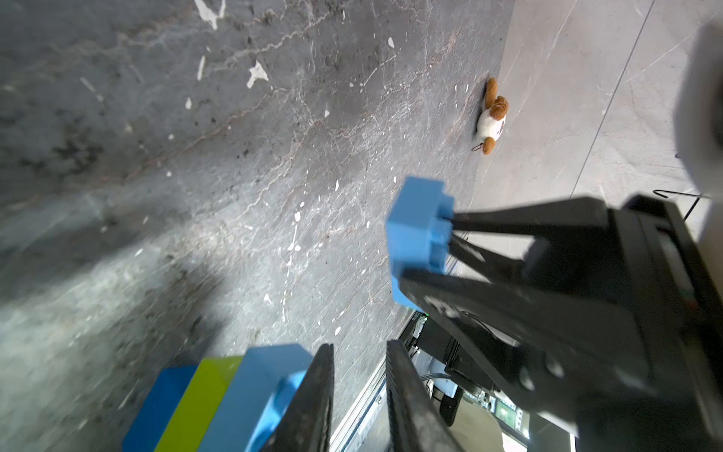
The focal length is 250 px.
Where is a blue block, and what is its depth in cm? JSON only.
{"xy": [423, 209], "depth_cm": 10.5}
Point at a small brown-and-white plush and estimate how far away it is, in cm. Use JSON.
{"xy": [490, 123], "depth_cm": 40.9}
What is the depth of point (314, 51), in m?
0.128
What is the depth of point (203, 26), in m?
0.088
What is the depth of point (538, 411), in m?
0.105
